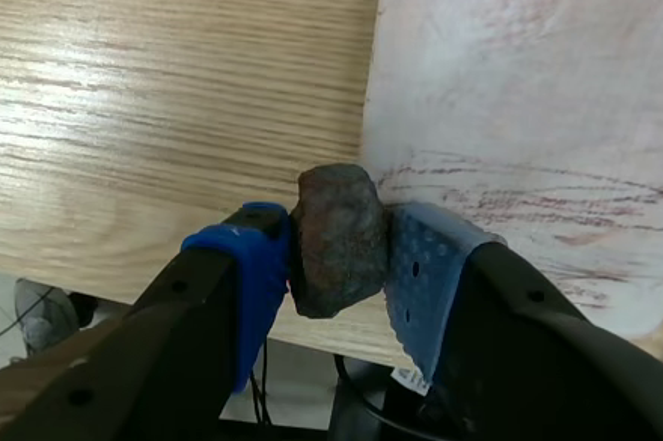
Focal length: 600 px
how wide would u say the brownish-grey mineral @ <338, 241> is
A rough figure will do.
Roughly 2 cm.

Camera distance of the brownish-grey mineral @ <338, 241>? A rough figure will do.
It's roughly 14 cm from the lens.

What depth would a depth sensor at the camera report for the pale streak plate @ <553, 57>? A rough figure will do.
That's 10 cm.

